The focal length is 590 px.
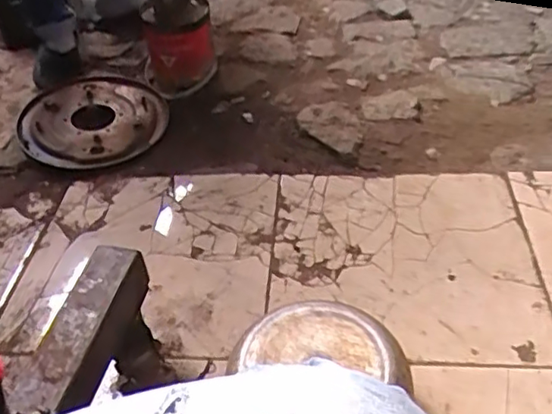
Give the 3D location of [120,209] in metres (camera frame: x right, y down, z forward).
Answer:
(-0.273, 0.005, 1.031)

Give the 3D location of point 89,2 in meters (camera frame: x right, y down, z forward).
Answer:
(-0.451, -0.495, 1.427)

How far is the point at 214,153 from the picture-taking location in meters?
1.124

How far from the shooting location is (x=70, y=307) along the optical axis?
679 mm

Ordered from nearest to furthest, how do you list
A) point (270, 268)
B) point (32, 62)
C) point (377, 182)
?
point (270, 268), point (377, 182), point (32, 62)

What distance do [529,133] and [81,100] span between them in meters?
0.850

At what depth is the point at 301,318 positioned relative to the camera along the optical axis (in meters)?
0.695

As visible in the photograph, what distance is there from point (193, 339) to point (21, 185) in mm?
490

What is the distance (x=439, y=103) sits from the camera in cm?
116.8

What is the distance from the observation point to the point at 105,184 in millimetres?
1081

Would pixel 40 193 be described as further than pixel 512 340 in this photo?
Yes

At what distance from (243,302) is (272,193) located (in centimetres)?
21.9

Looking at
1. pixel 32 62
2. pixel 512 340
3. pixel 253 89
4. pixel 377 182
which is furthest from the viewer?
pixel 32 62

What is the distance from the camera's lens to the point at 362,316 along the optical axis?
27.26 inches

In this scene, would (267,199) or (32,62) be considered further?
(32,62)

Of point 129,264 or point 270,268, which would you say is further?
point 270,268

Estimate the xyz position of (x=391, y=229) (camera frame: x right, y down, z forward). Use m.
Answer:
(0.189, 0.036, 0.960)

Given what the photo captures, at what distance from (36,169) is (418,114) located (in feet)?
2.383

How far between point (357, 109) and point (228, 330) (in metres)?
0.497

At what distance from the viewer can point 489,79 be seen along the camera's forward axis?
104.3 cm

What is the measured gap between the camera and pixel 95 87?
1.208 metres

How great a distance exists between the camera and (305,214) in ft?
3.285

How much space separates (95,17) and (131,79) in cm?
25.9
